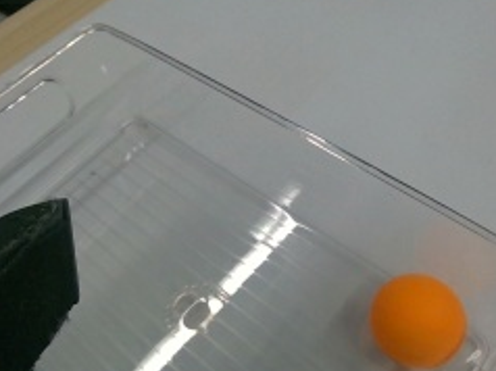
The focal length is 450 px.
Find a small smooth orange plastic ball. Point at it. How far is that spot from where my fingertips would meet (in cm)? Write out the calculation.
Where the fingertips would meet: at (294, 215), depth ≈ 11.4 cm
Small smooth orange plastic ball: at (417, 313), depth ≈ 18.9 cm
Forward = object depth - fingertip depth = 18.9 - 11.4 = 7.5 cm
Right of the fingertips ≈ 5.8 cm
Down from the fingertips ≈ 4.6 cm
Straight-line distance = √(forward² + right² + down²) = √(7.5² + 5.8² + 4.6²) = 10.5 cm
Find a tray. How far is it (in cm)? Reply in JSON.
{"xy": [249, 232], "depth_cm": 26.0}
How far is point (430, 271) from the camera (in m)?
0.239
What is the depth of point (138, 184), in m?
0.286
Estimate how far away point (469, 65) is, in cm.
31.8
